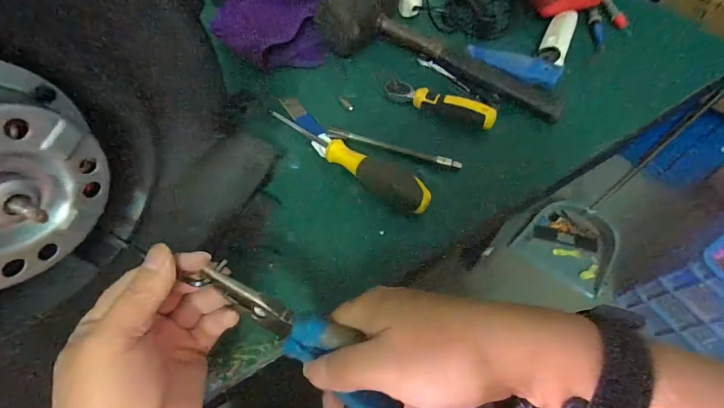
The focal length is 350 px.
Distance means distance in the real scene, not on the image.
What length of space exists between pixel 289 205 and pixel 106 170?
15.2 cm

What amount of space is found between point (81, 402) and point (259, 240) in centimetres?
16.2

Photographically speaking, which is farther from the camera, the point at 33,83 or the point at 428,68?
the point at 428,68

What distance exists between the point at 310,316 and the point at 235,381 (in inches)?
4.47

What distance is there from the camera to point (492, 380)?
0.152 m

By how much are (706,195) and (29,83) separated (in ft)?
3.782

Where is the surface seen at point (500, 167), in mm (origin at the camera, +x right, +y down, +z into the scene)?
(167, -43, 422)

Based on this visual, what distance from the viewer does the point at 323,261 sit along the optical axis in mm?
313

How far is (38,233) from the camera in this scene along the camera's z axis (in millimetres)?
181

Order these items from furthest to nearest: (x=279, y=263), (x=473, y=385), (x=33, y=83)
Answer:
(x=279, y=263), (x=33, y=83), (x=473, y=385)

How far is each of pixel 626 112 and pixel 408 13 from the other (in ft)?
3.008

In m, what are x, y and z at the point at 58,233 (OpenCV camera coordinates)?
(-0.164, 0.016, 0.189)

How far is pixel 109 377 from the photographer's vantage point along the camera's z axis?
0.167 m

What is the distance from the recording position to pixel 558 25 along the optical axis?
424mm

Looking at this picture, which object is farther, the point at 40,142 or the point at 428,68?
the point at 428,68

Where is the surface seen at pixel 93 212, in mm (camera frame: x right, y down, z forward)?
(-155, 5, 202)

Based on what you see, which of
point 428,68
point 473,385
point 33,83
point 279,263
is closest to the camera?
point 473,385

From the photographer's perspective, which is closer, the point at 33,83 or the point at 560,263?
the point at 33,83

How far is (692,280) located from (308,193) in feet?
3.326

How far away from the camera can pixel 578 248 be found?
3.853 ft

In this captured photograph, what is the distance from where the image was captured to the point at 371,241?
1.042ft

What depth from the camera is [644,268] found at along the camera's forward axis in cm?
98.3

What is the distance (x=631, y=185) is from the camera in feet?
3.264
